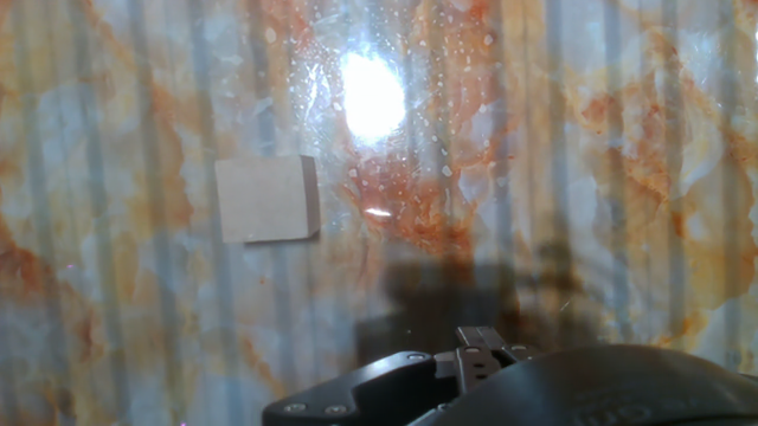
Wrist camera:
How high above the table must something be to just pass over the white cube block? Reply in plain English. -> Its top is 6.2cm up.
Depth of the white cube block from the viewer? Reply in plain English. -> 36.2cm.
